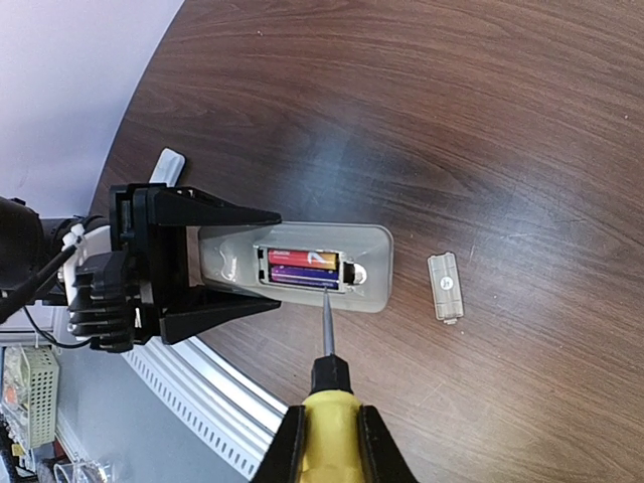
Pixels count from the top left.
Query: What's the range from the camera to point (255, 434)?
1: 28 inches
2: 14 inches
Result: 2
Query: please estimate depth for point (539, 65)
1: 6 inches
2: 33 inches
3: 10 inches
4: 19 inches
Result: 3
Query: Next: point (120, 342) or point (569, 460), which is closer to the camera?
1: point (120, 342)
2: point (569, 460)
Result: 1
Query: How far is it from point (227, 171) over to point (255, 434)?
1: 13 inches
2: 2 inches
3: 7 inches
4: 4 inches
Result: 1
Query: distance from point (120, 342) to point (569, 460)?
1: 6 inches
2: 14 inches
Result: 2
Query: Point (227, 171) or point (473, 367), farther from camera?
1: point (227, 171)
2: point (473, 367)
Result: 1
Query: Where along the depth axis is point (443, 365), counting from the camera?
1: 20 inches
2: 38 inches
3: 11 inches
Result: 3
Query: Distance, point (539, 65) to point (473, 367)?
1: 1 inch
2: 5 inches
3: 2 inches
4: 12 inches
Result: 4
